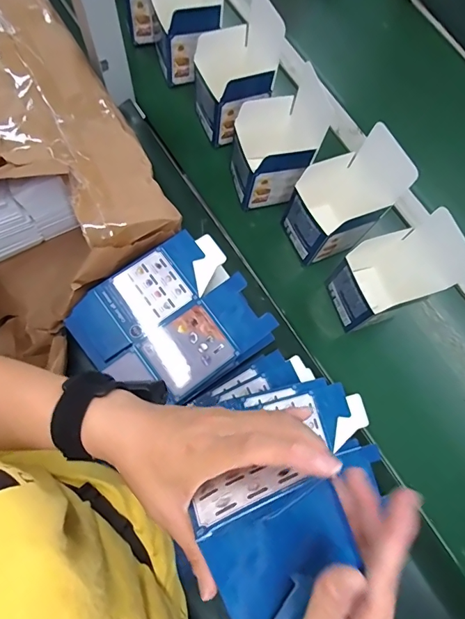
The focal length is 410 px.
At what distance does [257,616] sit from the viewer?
236mm

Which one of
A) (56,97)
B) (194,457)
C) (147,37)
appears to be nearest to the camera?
(194,457)

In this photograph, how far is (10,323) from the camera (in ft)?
1.770

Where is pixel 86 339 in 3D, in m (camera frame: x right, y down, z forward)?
(-0.164, 0.033, 0.461)

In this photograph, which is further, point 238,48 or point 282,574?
point 238,48

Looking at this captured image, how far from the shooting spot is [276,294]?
0.621 metres

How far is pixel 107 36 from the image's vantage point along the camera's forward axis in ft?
1.688

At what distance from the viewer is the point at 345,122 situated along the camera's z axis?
648mm

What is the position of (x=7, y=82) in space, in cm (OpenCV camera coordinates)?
(-27.5, -27.8, 50.3)

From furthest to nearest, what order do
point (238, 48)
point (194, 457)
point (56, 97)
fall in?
point (238, 48) → point (56, 97) → point (194, 457)

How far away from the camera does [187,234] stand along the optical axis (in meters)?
0.492

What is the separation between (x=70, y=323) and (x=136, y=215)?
0.143m

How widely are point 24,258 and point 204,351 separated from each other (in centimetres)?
29.5

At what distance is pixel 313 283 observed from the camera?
604 mm

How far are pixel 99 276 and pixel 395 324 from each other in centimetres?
41.1

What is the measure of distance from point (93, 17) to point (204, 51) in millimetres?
145

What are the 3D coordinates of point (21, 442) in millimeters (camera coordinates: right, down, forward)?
(-151, 96, 295)

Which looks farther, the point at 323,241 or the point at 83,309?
the point at 323,241

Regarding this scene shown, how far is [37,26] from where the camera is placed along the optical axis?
21.07 inches

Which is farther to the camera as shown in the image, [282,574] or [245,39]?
[245,39]

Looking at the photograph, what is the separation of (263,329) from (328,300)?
169 millimetres

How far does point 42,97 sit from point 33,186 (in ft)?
0.393

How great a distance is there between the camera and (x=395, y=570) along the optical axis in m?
0.224
